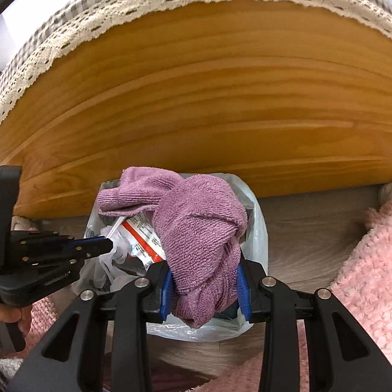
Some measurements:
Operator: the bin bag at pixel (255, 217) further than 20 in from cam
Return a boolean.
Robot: false
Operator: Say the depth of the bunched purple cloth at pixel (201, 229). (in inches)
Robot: It's 3.4 in away.
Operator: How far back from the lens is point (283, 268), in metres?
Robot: 0.330 m.
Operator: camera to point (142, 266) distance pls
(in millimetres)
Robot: About 250 mm.
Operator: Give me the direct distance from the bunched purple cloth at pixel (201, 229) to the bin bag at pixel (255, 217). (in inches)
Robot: roughly 4.7 in
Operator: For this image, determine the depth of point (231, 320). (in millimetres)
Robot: About 181 mm from the camera.
